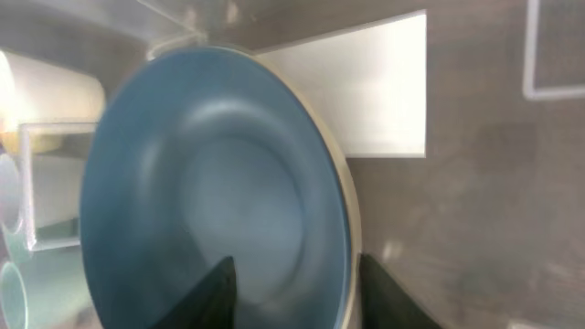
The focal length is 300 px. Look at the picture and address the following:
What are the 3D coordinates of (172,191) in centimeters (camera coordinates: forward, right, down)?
(23.5, -9.3, 2.2)

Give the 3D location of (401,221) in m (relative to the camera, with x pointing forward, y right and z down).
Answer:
(0.161, 0.061, 0.032)

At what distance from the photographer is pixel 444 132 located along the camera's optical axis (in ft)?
0.483

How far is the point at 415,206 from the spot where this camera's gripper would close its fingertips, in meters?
0.092

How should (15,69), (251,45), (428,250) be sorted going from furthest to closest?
(15,69) > (251,45) > (428,250)

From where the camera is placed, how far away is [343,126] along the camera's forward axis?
0.176 metres

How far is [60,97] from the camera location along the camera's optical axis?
0.295 m

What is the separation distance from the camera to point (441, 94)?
5.78 inches

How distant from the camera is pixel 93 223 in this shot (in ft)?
0.713

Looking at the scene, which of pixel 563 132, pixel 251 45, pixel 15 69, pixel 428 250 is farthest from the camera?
pixel 15 69

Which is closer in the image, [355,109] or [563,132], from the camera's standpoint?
[563,132]

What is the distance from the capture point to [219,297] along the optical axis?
7.7 cm

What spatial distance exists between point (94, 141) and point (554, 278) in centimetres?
27.1

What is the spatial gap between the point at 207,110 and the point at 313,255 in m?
0.121

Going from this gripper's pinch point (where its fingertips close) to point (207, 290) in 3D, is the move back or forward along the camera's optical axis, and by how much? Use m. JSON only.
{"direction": "back", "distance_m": 0.022}

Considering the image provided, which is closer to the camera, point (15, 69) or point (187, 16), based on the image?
point (187, 16)

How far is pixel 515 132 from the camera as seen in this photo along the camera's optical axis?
13.2 cm

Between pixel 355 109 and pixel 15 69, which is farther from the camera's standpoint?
pixel 15 69

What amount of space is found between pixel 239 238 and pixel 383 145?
116 millimetres

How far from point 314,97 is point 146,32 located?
15.5 centimetres

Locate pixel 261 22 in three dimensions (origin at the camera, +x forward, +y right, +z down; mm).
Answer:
(204, -19, -97)

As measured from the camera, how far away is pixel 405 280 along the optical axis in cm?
16.1

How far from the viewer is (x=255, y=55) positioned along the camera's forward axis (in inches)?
8.20

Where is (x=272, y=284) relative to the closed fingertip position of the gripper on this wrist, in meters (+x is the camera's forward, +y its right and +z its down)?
(0.099, -0.011, 0.045)

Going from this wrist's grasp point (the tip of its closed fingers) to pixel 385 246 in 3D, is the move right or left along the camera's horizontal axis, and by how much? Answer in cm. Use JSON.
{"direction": "right", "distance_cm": 5.4}

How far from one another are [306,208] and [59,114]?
11.04 inches

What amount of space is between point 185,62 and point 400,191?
0.144 metres
